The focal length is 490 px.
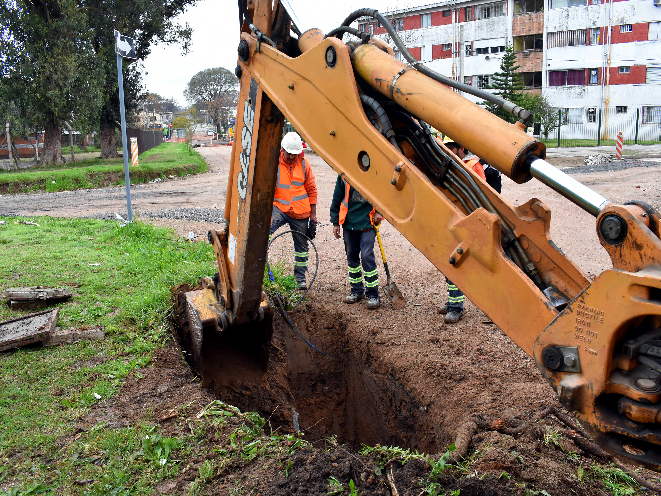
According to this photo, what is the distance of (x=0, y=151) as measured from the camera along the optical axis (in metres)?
39.2

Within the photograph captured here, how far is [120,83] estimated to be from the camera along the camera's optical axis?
7461 mm

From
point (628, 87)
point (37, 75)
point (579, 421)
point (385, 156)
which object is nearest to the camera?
point (579, 421)

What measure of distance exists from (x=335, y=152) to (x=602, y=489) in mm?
2119

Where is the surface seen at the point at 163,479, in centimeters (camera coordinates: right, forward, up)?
(-86, 249, -119)

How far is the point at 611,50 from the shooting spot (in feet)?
110

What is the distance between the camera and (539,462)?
259 centimetres

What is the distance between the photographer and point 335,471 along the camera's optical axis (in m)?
2.53

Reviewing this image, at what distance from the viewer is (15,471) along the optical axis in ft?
8.26

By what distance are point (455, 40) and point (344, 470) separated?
137 feet

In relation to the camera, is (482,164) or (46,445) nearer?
(46,445)

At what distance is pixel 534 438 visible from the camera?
9.12 feet

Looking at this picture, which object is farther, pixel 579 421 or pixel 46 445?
pixel 46 445

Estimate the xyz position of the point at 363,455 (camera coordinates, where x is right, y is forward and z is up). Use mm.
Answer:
(192, 2829, -1199)

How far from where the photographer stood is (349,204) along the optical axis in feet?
17.9

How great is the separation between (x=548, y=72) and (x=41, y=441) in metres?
40.4

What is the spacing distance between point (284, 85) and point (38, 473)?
2.42 m

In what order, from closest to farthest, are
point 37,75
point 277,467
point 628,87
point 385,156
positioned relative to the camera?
point 385,156 → point 277,467 → point 37,75 → point 628,87

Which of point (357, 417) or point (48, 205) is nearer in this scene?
point (357, 417)

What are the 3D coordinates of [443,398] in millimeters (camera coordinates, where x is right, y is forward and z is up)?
(831, 3646, -1113)

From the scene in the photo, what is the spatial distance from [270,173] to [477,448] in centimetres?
205

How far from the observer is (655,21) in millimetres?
32411

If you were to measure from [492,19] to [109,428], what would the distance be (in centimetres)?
4218
